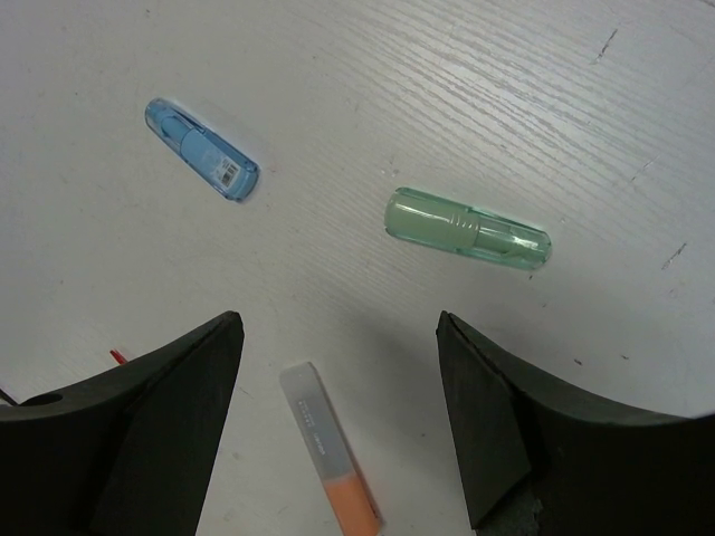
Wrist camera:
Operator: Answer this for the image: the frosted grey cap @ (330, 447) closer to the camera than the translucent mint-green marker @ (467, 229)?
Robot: no
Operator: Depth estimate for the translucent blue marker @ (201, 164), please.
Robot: approx. 0.263 m
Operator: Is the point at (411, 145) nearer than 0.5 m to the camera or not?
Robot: yes
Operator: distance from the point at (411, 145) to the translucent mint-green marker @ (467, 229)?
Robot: approx. 0.055 m
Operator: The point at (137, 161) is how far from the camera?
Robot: approx. 0.293 m
